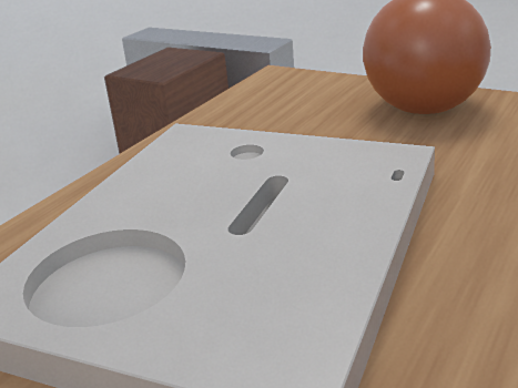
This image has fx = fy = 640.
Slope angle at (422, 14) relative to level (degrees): 38
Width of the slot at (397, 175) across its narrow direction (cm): 0.4
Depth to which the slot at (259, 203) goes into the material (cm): 1.1
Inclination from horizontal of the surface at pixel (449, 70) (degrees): 90
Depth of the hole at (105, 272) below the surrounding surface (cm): 0.8
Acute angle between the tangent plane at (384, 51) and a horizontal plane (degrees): 76
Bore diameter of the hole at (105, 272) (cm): 5.5
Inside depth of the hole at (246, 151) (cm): 0.4
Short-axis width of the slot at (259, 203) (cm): 1.0
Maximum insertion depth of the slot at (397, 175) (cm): 0.4
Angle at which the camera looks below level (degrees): 29
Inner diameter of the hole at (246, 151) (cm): 1.6
